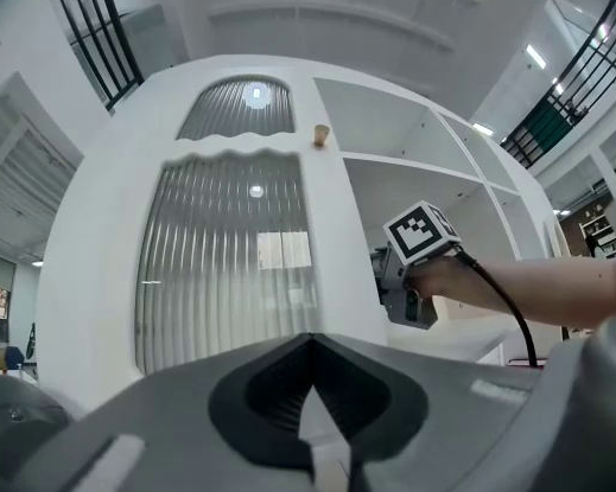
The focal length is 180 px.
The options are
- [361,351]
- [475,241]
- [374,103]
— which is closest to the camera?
[361,351]

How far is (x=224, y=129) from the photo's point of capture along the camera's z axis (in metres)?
0.22

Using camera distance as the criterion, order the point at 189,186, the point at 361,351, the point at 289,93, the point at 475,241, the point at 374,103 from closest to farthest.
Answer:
the point at 361,351
the point at 189,186
the point at 289,93
the point at 475,241
the point at 374,103

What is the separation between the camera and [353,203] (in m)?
0.19

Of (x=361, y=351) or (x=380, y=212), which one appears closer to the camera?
(x=361, y=351)

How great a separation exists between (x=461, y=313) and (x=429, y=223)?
1.323 feet

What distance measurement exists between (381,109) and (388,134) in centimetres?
10.1

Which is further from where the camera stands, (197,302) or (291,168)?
(291,168)

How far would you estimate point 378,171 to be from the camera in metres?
0.27

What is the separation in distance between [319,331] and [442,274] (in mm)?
177

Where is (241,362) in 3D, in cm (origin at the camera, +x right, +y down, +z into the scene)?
(-2.9, 5.1, 6.7)

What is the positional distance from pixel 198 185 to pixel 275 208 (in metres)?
0.10

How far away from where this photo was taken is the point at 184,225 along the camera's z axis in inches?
6.38

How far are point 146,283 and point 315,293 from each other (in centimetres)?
16.1

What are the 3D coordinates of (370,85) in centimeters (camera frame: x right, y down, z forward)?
(17.3, -44.4, 38.1)

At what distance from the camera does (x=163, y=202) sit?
0.548 feet

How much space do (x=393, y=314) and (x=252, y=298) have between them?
0.19m

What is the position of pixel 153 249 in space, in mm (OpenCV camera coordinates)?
(-155, 4, 147)

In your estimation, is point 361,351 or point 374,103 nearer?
point 361,351

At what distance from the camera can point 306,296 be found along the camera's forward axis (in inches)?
6.03

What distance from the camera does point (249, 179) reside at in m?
0.19

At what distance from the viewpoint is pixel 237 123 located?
22.5 cm

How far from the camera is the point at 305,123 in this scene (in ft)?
0.77
